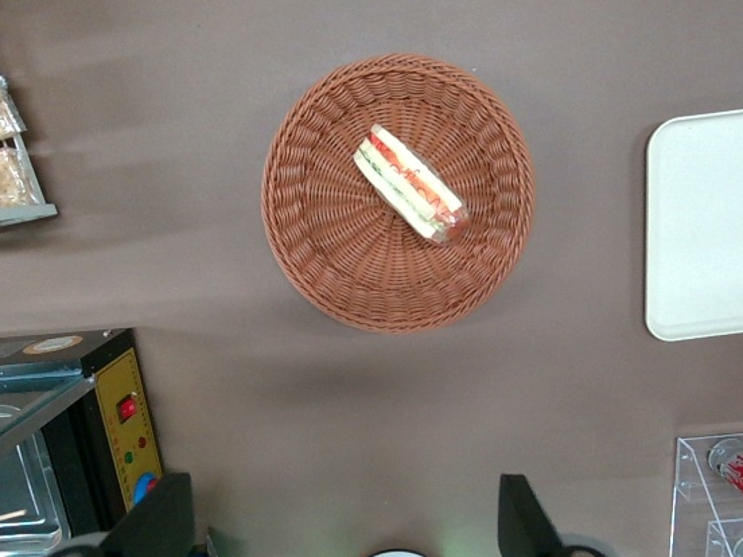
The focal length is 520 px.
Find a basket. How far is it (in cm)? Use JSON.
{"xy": [316, 241], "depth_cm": 61.3}
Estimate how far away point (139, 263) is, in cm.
63.5
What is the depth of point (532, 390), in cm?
68.0
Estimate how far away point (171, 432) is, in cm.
69.7
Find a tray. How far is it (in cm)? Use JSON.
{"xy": [734, 226], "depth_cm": 61.9}
